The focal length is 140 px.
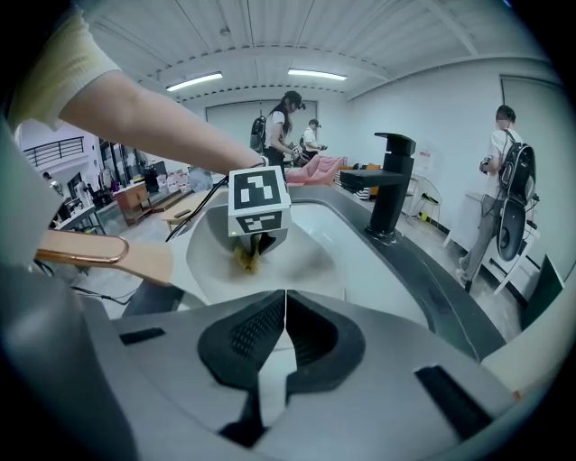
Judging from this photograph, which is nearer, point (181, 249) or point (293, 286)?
point (181, 249)

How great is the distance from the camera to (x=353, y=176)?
15.2cm

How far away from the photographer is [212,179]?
3.767m

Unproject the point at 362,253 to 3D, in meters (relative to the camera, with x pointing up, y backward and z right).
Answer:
(-0.045, -0.238, 0.140)

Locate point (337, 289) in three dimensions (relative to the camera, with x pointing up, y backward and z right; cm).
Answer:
(-12.6, -27.2, 10.5)

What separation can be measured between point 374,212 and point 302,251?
0.188 meters

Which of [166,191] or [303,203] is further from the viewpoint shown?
[166,191]

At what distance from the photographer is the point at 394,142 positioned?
15.9 cm

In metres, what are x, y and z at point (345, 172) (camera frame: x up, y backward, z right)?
(0.075, -0.162, 0.075)

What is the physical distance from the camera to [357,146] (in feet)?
10.947

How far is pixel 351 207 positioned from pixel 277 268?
10.54 inches

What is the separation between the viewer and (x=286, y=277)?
1.061ft

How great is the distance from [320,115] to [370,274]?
4.901 meters

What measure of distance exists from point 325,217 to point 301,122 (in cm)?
454.6

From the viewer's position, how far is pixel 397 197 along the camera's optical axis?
0.196m

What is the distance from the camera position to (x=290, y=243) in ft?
1.117

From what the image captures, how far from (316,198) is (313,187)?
0.480 feet

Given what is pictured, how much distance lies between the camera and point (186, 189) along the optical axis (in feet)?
11.310

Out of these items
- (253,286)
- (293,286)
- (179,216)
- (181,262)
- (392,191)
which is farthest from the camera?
(179,216)

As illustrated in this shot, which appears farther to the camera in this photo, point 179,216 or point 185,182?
point 185,182

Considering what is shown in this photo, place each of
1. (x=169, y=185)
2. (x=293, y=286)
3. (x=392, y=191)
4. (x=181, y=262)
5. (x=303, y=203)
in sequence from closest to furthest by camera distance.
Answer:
(x=181, y=262), (x=392, y=191), (x=293, y=286), (x=303, y=203), (x=169, y=185)

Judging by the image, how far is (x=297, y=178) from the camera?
188.8cm

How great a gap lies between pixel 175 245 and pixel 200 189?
4465mm
